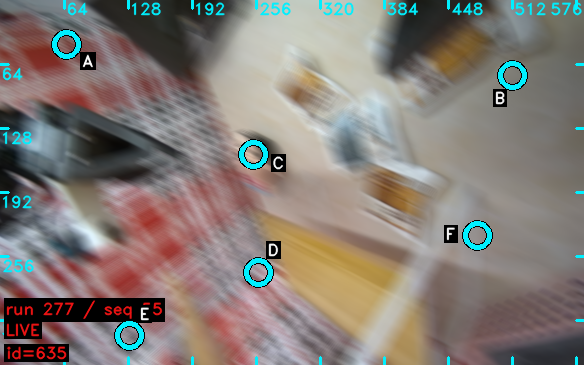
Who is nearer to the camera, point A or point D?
point A

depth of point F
about 28.2cm

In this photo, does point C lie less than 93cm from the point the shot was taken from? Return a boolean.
true

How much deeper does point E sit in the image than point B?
about 46.0cm

